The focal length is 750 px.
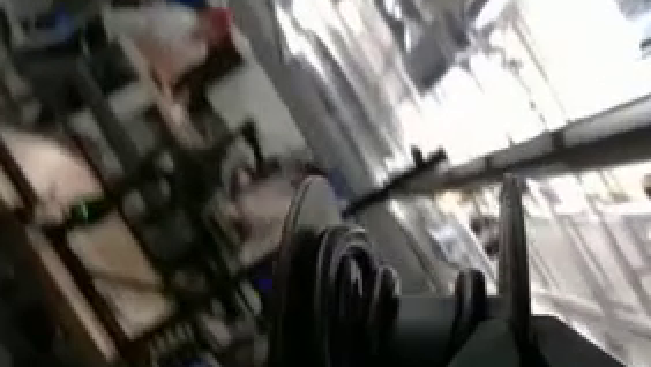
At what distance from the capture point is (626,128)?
88.87 inches

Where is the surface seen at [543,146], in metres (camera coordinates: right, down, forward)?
(0.937, -0.159, 3.118)

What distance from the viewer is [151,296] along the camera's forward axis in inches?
96.40

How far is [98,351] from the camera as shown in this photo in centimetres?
198.7

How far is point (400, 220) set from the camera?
521.6 centimetres

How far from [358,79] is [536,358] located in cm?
523.9

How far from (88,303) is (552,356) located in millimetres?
2114

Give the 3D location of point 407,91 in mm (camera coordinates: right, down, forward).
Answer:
(590, -644, 5262)

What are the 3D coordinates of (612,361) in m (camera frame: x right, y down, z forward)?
(0.033, 0.021, 0.082)

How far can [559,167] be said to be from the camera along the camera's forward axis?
3.12 metres

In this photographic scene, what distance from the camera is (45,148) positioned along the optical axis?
8.502 feet

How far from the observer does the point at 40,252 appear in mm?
2045

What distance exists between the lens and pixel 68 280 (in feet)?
6.75

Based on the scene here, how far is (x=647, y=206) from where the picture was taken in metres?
3.61
